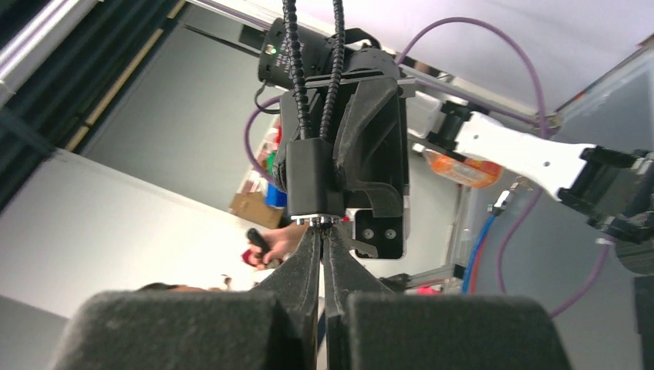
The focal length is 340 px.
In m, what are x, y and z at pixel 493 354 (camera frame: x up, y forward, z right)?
(-0.015, 0.030, 0.015)

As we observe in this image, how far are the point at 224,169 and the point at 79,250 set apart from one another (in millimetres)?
1051

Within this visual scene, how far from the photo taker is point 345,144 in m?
0.146

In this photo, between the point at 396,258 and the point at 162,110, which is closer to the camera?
the point at 396,258

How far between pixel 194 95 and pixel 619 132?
2.832 meters

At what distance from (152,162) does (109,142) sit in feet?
1.186

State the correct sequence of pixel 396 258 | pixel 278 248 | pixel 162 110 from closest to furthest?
1. pixel 396 258
2. pixel 278 248
3. pixel 162 110

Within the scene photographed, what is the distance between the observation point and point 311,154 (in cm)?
13.6

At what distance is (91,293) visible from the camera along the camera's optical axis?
198.9cm

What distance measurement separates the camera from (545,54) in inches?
22.47

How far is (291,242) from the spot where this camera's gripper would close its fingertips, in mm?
814

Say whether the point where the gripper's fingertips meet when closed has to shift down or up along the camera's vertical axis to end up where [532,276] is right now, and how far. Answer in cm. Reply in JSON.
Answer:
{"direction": "down", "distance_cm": 12.7}

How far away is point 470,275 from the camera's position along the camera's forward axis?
0.722m

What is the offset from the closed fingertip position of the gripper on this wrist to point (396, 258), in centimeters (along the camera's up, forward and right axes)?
(-3.7, 11.6, 5.7)

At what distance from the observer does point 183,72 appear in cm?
283.8

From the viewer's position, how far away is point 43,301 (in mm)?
1933

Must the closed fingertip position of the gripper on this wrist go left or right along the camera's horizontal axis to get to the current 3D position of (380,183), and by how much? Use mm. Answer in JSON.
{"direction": "right", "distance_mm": 34}

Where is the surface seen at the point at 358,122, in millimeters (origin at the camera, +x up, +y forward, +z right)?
(31, 158, 14)

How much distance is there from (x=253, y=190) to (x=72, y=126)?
55.72 inches

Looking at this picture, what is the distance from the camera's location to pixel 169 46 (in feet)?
9.535

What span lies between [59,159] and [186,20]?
1.651 m

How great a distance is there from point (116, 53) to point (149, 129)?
2.176 feet

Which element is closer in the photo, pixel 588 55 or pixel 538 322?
pixel 538 322

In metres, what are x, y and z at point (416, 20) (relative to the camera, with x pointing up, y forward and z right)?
(0.299, 0.590, 0.157)

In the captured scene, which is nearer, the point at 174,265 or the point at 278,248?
the point at 278,248

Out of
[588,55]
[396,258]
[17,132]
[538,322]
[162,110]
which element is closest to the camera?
[538,322]

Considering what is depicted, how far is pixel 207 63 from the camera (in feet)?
9.584
